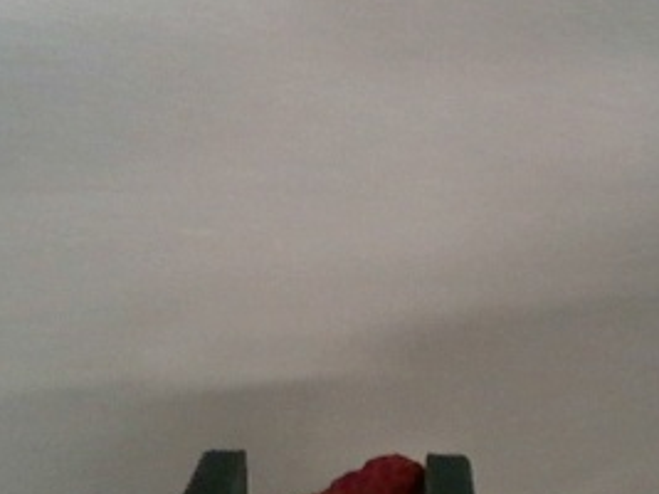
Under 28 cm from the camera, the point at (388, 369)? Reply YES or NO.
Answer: YES
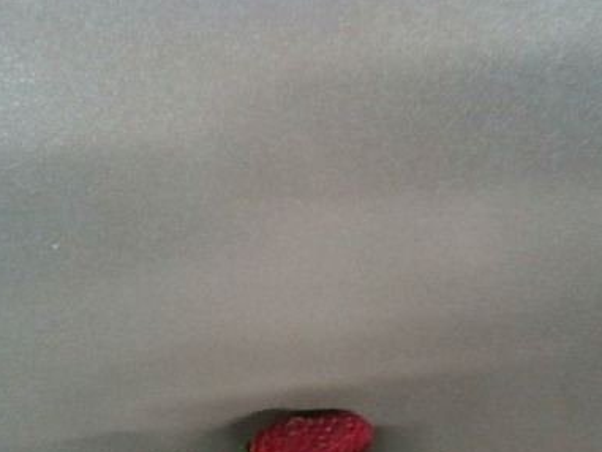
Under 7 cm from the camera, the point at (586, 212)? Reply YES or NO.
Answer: NO
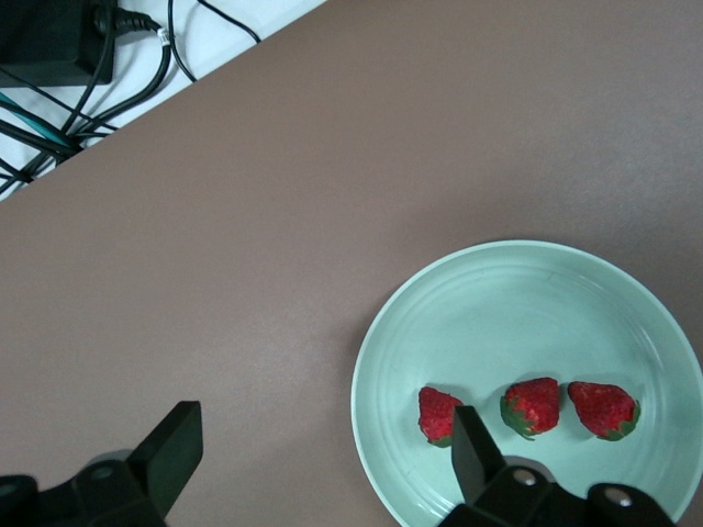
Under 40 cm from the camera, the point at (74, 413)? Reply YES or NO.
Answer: YES
